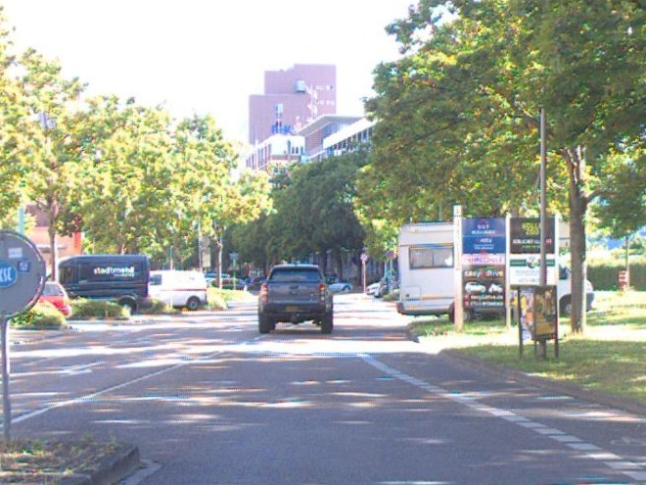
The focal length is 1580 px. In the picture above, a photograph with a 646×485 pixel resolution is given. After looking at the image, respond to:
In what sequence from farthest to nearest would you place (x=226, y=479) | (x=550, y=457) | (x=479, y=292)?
1. (x=479, y=292)
2. (x=550, y=457)
3. (x=226, y=479)

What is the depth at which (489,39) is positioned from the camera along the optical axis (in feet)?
123

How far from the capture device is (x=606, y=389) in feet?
66.5

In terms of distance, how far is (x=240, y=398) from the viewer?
20.6m

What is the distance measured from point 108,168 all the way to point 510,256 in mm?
24045

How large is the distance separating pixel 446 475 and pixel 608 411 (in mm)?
6657

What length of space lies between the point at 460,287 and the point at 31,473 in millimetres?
31125

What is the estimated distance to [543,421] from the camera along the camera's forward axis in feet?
55.4

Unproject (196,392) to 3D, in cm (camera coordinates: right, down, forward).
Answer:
(-169, 191, 2148)

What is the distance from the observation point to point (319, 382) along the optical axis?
24.0 metres

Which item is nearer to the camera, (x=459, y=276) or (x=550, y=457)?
(x=550, y=457)

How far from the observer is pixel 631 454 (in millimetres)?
13809

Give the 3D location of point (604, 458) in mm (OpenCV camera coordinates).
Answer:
(2452, 1789, 13591)

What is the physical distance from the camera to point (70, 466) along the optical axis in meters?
11.5

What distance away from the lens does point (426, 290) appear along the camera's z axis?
4634cm

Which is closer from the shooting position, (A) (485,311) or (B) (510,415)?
(B) (510,415)

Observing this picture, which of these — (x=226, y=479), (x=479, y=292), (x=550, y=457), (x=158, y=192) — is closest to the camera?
(x=226, y=479)

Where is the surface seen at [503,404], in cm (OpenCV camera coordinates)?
(225, 193, 1965)

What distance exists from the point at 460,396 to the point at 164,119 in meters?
55.5

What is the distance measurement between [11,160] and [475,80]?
22.7 m

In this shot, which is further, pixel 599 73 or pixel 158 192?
pixel 158 192

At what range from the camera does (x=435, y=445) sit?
47.3 feet

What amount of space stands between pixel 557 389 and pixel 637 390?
1.89 metres
